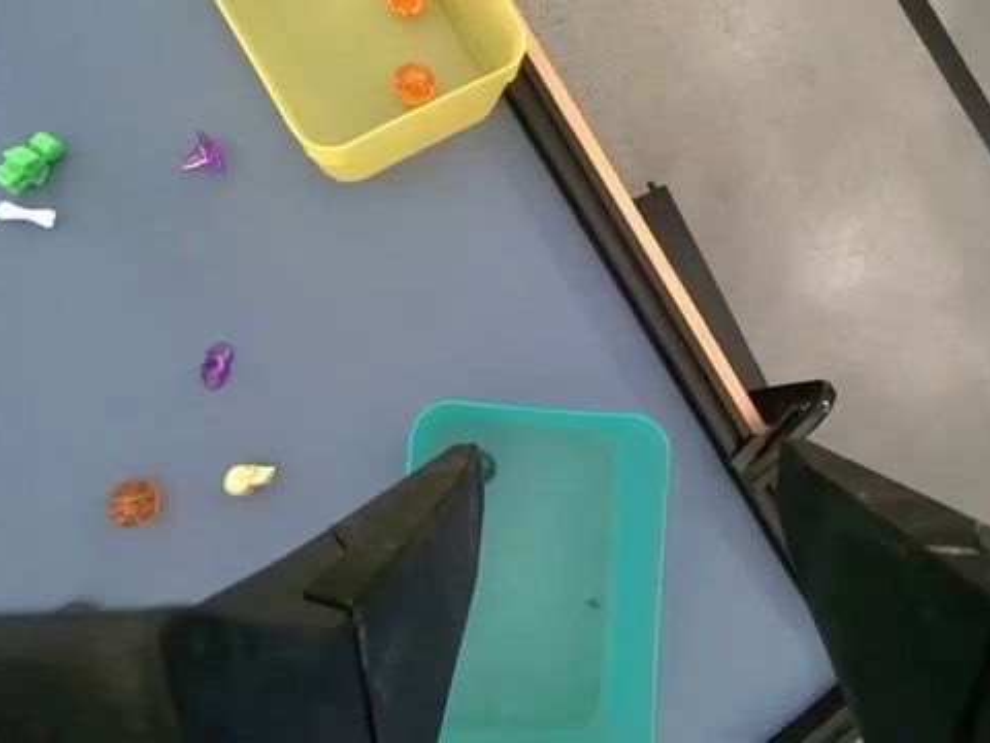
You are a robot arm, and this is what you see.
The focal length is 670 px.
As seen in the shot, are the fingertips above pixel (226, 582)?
Yes.
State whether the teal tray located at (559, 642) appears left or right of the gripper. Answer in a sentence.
With respect to the fingers, the teal tray located at (559, 642) is located on the left.
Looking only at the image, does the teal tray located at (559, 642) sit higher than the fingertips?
No.
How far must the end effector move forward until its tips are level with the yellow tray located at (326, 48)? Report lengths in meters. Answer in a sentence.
To be level with the yellow tray located at (326, 48), the gripper must still advance 0.33 m.
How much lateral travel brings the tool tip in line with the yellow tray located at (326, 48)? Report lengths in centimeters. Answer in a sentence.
The sideways correction needed to align the end effector with the yellow tray located at (326, 48) is 15 cm to the left.
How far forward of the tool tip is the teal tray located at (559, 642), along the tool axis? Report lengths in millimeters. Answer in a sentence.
In the gripper's forward direction, the gap from the tips to the teal tray located at (559, 642) measures 204 mm.
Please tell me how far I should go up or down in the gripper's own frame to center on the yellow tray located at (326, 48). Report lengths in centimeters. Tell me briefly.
Move the gripper 9 cm up.
